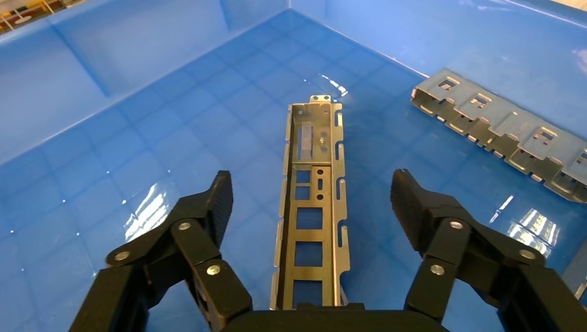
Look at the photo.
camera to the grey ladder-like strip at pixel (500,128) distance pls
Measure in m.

Maybe 0.18 m.

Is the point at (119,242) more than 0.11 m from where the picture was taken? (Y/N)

Y.

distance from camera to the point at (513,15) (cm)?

Close to 17 cm.

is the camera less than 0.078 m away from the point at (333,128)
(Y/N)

N.

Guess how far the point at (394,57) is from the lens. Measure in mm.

About 241 mm from the camera.

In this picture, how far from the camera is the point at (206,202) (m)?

Maybe 0.13 m.

